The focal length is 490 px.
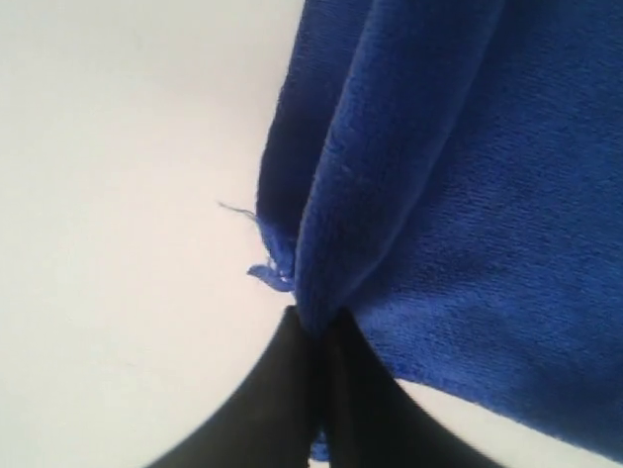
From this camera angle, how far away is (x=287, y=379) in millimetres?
84

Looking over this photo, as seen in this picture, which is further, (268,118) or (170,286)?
(170,286)

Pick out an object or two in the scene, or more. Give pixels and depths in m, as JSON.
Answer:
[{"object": "cloth", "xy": [459, 174], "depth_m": 0.167}]

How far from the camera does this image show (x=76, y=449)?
0.298 meters

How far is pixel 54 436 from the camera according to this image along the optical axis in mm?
305

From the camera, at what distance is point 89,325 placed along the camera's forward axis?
281 millimetres

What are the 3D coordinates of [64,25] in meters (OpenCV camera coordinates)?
(-0.130, -0.110, 0.253)

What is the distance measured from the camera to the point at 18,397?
12.37 inches

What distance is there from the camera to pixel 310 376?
0.094 meters

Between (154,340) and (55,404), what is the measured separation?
93mm

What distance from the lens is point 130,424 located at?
0.278 metres

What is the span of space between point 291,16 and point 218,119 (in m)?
0.057

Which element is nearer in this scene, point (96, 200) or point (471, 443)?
point (471, 443)

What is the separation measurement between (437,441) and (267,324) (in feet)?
0.562

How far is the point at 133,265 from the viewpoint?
0.854ft

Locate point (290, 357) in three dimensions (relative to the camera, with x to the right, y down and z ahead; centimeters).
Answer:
(-0.4, 2.3, 9.1)

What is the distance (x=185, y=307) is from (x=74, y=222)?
8.5 centimetres

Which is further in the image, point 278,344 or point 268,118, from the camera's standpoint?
point 268,118
